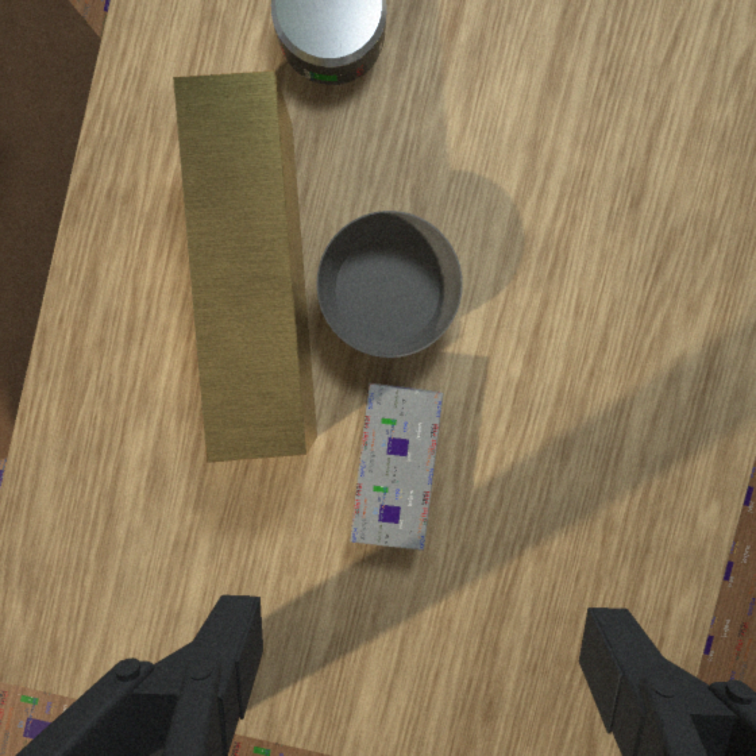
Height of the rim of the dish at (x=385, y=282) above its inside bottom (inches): 1.4
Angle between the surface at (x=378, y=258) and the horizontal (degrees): 0
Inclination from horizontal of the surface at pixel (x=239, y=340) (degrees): 0
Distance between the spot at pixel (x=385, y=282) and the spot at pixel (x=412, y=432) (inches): 4.8
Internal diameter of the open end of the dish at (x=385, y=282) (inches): 4.1
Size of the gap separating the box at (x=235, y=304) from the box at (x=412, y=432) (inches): 1.4
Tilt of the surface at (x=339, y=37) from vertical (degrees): 90
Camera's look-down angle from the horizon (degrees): 88
